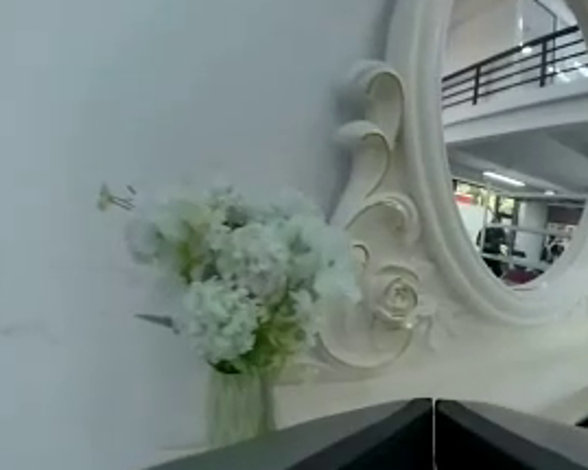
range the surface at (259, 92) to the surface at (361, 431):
0.323 meters
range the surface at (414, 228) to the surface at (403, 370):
0.168 meters
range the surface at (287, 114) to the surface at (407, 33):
0.152 meters
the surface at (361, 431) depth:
0.083 meters
